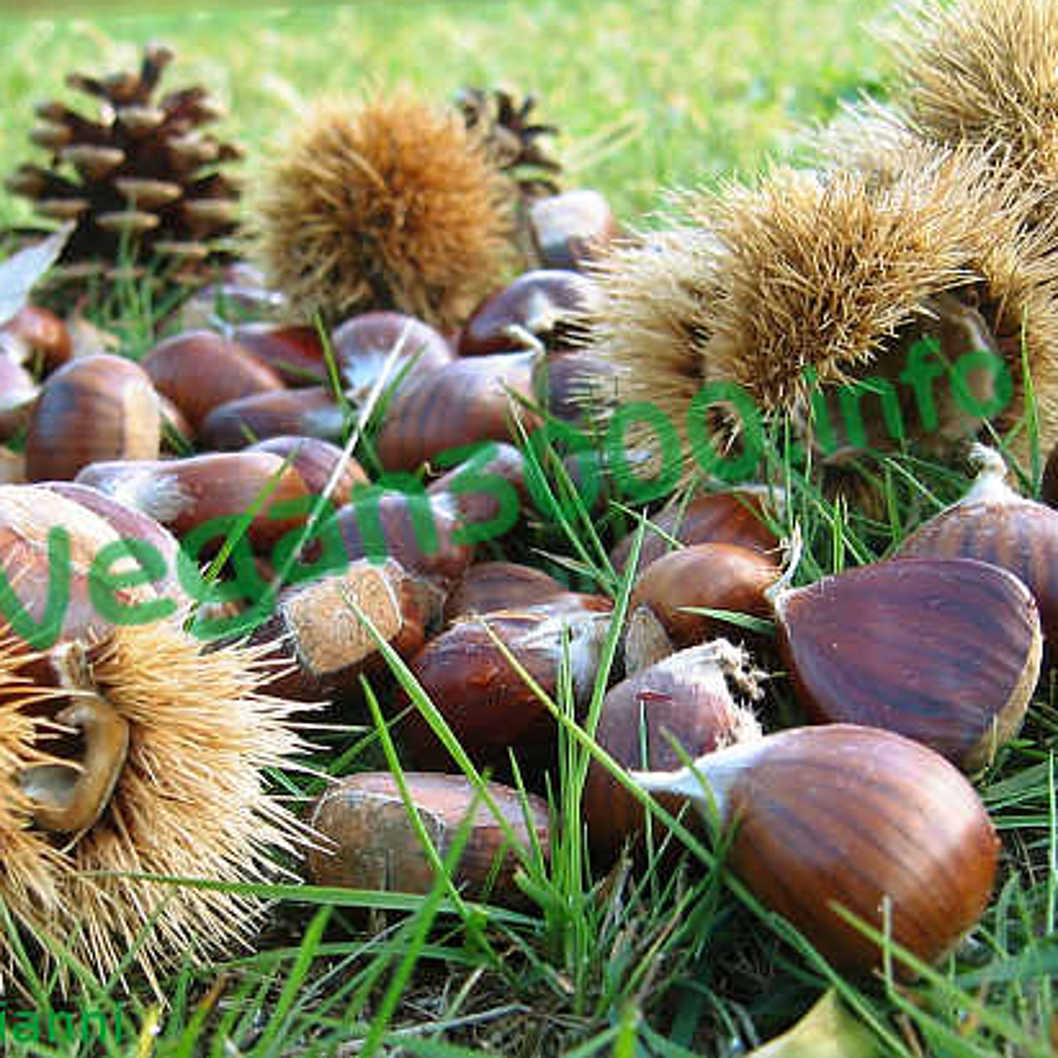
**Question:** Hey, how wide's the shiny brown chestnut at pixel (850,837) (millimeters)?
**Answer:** 23

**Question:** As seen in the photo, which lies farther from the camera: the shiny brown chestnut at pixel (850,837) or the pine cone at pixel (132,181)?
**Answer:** pine cone

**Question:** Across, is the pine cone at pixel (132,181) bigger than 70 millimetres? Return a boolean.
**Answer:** false

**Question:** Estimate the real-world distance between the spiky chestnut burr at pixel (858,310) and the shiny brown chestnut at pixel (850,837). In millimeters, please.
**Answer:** 83

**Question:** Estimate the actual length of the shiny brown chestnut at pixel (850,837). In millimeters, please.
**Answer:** 38

